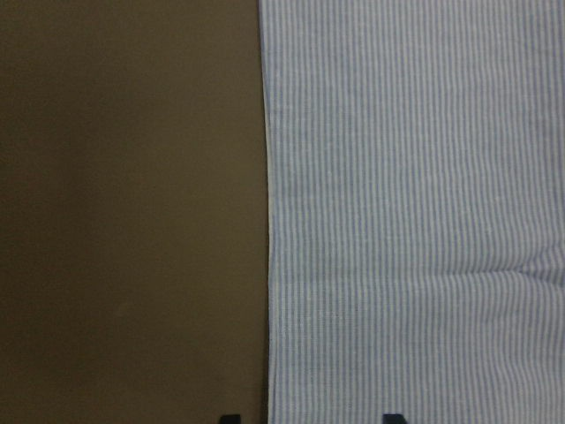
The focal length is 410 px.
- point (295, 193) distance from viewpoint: 166 mm
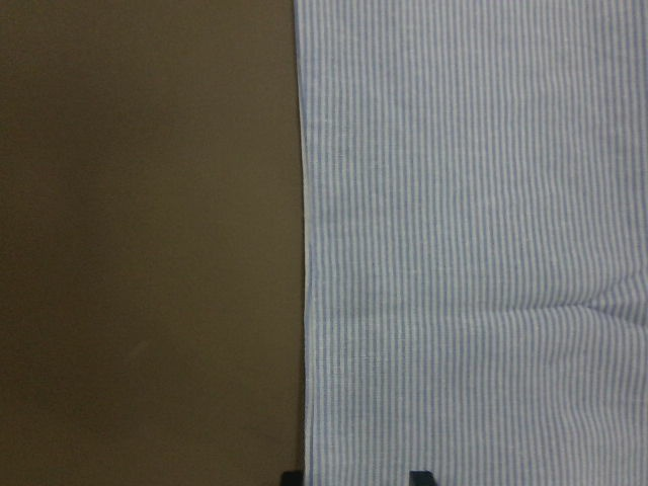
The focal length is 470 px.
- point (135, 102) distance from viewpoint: 167 mm
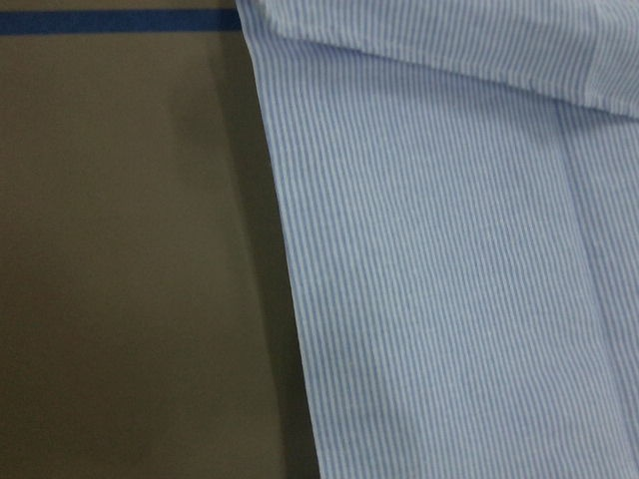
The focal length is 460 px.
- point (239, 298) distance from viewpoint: 172 mm
